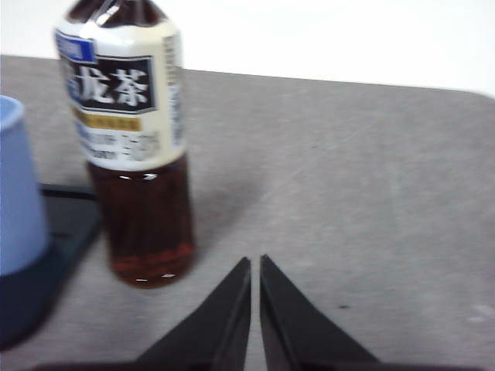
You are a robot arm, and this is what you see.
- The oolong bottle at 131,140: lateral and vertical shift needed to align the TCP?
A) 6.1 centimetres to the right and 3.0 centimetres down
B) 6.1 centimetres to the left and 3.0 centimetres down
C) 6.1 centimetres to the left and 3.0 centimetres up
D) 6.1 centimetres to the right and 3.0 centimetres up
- C)
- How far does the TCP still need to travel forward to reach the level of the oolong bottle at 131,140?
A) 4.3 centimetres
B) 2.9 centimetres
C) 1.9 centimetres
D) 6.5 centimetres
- D)
